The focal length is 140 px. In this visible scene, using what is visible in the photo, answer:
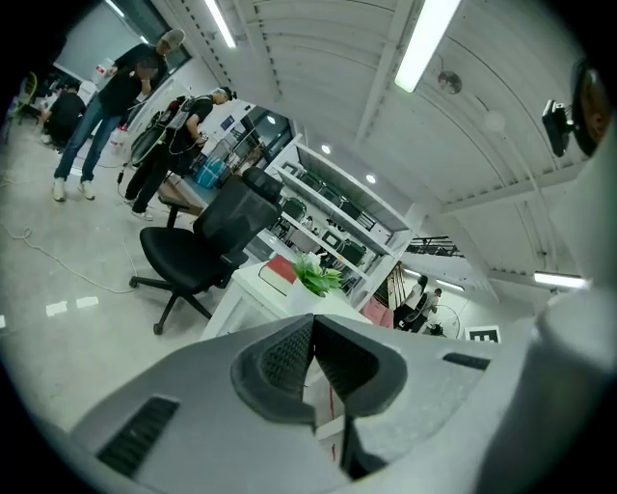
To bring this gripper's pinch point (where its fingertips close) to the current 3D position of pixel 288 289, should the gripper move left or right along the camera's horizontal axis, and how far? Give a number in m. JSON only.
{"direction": "left", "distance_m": 0.083}

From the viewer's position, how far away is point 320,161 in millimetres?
1702

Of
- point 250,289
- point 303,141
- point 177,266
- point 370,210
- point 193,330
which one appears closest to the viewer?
point 250,289

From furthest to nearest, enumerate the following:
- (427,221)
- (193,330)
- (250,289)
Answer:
(427,221) > (193,330) > (250,289)

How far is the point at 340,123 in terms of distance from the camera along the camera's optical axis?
2043 millimetres

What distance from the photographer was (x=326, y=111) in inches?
76.48

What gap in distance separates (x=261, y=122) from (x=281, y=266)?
6428 millimetres

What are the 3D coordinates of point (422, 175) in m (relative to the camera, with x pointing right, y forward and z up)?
(1.786, 1.860, 1.107)

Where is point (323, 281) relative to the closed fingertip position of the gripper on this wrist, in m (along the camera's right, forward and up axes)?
(0.026, 0.277, -0.047)

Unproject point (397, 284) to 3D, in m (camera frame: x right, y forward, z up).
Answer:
(3.135, 4.714, -1.446)

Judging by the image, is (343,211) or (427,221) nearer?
(343,211)

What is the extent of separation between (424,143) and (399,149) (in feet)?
1.43

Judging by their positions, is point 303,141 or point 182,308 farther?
point 303,141

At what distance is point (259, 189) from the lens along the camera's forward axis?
3.266 ft

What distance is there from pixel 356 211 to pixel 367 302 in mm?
1245

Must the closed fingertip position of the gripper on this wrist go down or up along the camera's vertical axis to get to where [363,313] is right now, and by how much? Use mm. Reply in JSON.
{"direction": "down", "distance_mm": 836}

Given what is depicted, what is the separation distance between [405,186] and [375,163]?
63.8cm

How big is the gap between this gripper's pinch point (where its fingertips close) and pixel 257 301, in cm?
36.5

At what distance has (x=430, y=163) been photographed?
61.97 inches

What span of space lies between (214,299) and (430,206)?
3231 millimetres

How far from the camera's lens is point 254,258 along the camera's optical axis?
87.10 inches

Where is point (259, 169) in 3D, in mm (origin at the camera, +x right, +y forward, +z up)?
(-391, 1008, 574)

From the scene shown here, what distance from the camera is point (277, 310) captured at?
386 millimetres

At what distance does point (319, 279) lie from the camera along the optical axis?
385 mm

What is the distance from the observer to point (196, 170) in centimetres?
324.4

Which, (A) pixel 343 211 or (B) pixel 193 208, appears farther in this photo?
(B) pixel 193 208

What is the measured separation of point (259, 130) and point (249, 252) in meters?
5.33
